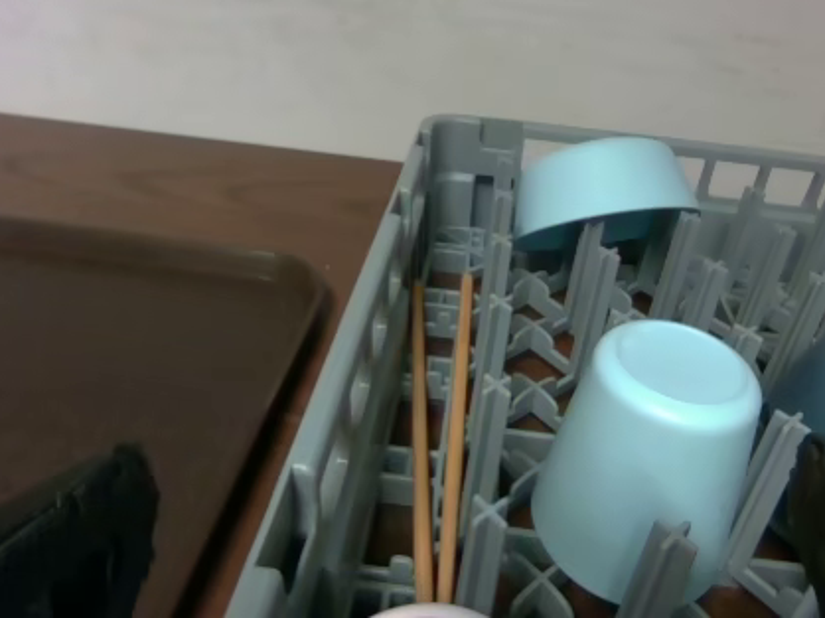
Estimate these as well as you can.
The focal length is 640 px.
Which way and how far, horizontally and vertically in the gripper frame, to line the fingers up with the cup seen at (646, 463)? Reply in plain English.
The in-plane displacement from the gripper axis to the cup seen at (646, 463) amounts to 6.0 centimeters to the right and 7.4 centimeters down.
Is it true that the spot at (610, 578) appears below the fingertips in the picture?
Yes.
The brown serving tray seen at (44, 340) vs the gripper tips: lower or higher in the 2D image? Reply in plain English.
The brown serving tray seen at (44, 340) is higher in the 2D image.
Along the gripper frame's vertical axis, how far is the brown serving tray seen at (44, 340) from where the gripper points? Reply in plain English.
In the gripper's own frame, the vertical correction needed to align with the brown serving tray seen at (44, 340) is 11.9 centimeters down.
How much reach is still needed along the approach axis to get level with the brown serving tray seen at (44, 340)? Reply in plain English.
The remaining forward travel before the fingers are even with the brown serving tray is 23.3 centimeters.
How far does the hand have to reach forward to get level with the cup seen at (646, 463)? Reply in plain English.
The approach depth from the fingertips to the cup seen at (646, 463) is about 8.8 centimeters.
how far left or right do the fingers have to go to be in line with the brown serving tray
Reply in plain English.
The lateral shift required before the jaws line up with the brown serving tray is 23.4 centimeters to the left.
